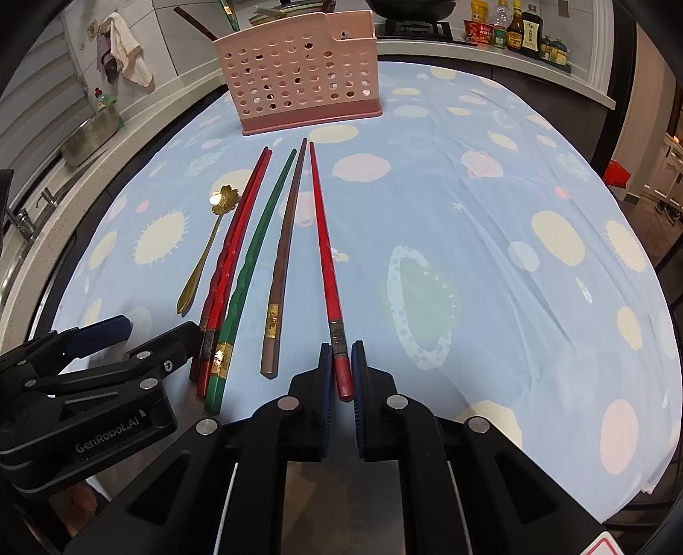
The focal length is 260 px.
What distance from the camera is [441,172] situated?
19.6 cm

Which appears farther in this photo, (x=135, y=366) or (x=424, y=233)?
(x=424, y=233)

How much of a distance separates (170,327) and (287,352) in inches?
3.48

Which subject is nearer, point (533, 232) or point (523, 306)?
point (523, 306)

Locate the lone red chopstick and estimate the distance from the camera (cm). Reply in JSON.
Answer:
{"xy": [323, 239], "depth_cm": 16.7}

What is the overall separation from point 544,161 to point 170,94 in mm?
989

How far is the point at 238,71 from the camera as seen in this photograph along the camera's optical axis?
216mm

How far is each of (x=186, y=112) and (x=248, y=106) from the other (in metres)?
0.390

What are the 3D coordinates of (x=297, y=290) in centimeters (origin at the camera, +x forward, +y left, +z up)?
(15.0, 2.6, -0.2)

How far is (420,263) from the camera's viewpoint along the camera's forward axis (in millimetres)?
150

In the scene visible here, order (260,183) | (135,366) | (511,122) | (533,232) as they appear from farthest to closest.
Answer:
1. (511,122)
2. (260,183)
3. (533,232)
4. (135,366)

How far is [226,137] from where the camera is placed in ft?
0.981

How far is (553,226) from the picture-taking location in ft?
0.508

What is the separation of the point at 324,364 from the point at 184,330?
0.080 m

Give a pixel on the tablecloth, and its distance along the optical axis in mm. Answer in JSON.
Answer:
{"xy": [490, 205], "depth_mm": 170}

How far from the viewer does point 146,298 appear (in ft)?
0.541

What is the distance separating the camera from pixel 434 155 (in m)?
0.211

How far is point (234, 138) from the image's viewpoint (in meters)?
0.293

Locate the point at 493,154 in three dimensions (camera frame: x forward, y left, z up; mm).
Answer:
(209, -150, 132)
